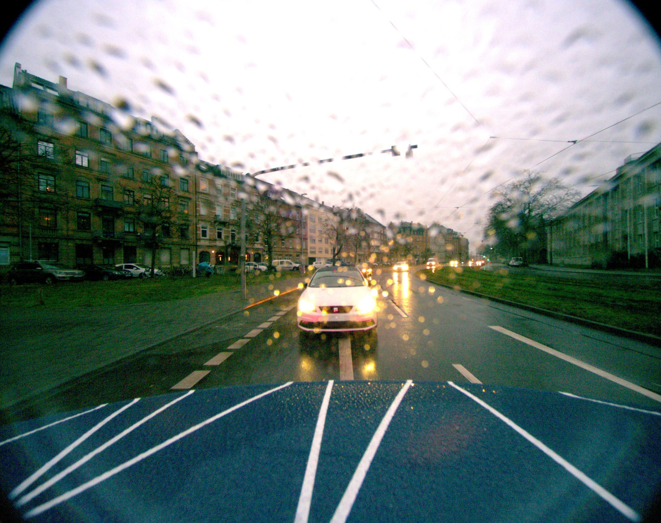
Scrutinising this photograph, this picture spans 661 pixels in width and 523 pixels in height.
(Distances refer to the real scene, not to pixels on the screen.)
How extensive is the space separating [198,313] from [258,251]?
39.1 metres

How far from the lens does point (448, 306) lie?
814cm

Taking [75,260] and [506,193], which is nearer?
[75,260]

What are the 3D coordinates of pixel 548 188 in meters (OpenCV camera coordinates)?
(34.31, -11.96, 36.69)

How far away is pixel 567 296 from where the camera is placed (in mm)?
9295

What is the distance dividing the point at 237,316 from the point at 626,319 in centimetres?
1057

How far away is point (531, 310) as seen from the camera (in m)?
6.73

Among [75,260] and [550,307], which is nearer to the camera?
[550,307]

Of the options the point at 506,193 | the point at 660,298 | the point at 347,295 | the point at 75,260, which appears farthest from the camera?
the point at 506,193

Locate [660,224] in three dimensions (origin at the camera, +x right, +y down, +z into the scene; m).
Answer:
(32.11, -3.86, 22.65)

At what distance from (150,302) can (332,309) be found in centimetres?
921

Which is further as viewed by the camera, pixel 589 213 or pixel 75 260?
pixel 589 213

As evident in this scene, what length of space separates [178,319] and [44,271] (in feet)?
56.1

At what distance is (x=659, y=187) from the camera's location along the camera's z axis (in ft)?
78.8

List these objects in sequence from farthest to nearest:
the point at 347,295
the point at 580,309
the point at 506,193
the point at 506,193
the point at 580,309
the point at 347,295

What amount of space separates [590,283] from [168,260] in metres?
42.8

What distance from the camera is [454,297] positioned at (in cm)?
1008

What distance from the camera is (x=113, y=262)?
91.9 feet

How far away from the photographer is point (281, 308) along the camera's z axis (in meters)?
8.97

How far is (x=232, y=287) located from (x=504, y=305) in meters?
14.2

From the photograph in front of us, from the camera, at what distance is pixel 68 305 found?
28.7 feet

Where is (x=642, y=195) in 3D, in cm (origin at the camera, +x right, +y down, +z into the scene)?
(3585, -786, 2681)

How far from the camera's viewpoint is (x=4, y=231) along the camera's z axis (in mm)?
21517
